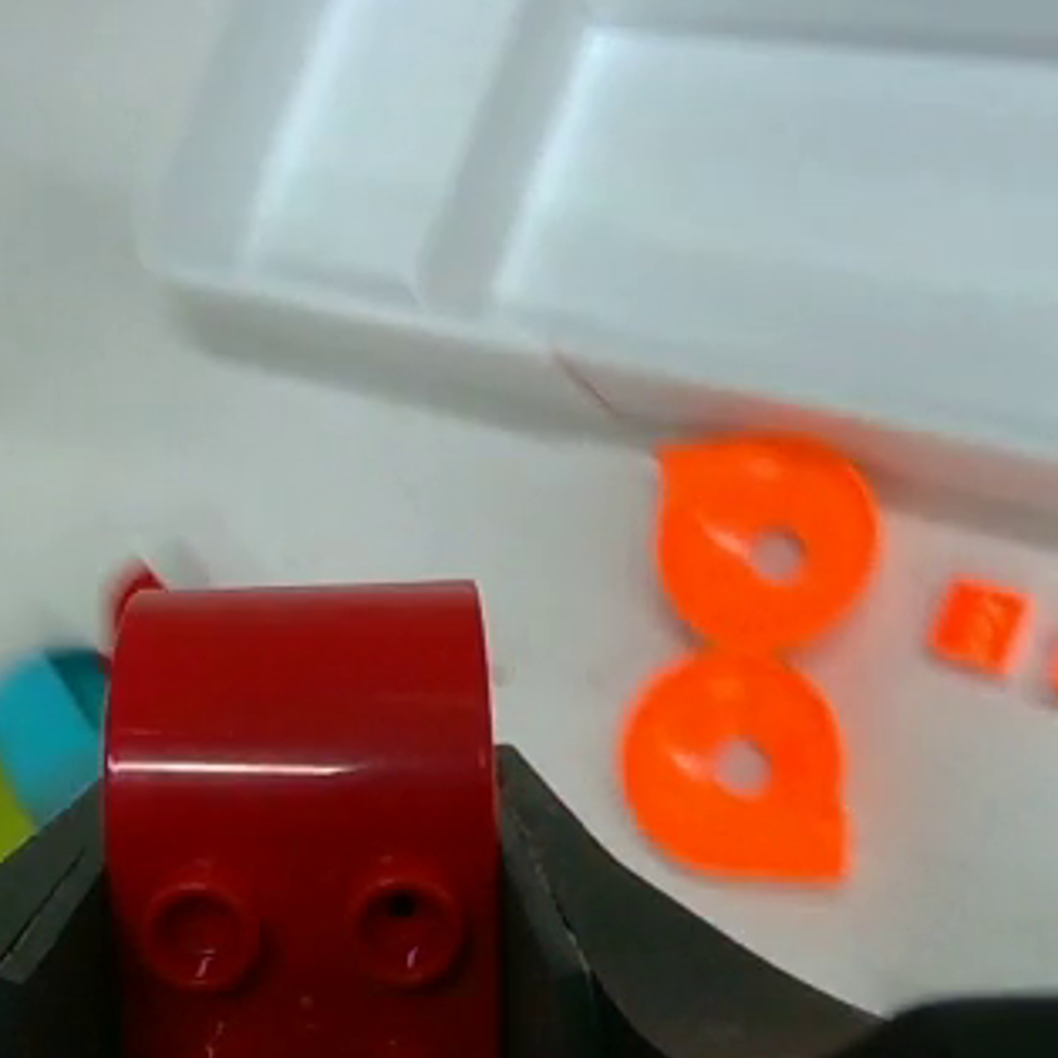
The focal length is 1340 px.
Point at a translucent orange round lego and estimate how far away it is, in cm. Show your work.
Pixel: (766, 517)
Endpoints: (658, 542), (877, 542)
Apparent span = 877 − 658 = 219 px
Real span ≈ 4.6 cm
Depth = focal length × real span / apparent span = 1340 × 4.6 / 219 = 28.1 cm
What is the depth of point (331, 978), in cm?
10.6
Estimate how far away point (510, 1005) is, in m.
0.104
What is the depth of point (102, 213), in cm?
42.6
